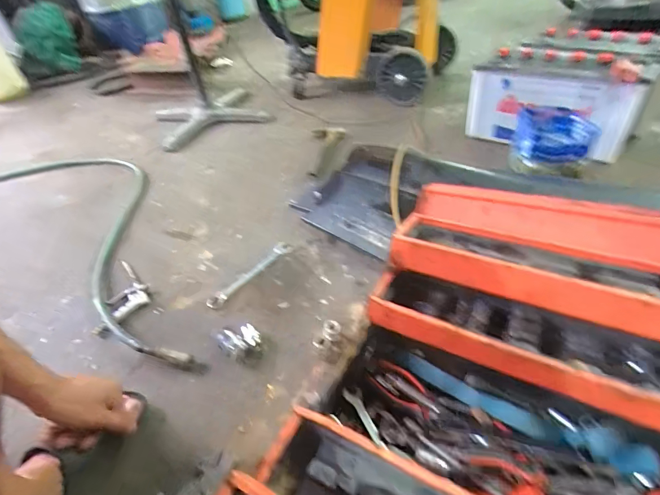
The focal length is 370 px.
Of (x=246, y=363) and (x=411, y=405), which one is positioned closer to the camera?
(x=411, y=405)

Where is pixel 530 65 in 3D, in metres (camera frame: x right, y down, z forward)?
(0.583, -0.530, 1.068)

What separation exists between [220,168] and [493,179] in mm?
858

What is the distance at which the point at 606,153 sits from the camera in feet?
3.435

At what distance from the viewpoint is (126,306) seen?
0.771 meters

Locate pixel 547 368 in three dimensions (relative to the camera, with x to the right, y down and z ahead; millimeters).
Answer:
(244, 136, 411)

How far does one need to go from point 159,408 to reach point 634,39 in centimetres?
160.5

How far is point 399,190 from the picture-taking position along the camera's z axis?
33.35 inches

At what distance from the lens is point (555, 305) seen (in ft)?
1.519

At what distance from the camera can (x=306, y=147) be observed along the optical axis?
4.236 ft

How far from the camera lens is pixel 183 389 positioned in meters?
0.613

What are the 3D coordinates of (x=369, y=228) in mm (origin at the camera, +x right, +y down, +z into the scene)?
(87, -42, 811)

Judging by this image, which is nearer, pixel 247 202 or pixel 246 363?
pixel 246 363

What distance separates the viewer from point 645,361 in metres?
0.425

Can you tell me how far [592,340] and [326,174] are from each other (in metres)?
0.743

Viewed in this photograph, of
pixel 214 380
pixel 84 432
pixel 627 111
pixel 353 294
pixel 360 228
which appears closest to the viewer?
pixel 84 432

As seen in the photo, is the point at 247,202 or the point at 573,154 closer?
the point at 573,154

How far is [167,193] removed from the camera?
1.187 m

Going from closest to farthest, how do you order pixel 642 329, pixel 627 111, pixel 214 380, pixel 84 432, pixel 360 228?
pixel 642 329, pixel 84 432, pixel 214 380, pixel 360 228, pixel 627 111

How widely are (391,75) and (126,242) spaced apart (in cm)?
115.0

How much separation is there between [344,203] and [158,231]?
20.75 inches

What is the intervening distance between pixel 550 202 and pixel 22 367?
75.7cm

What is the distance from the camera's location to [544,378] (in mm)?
423
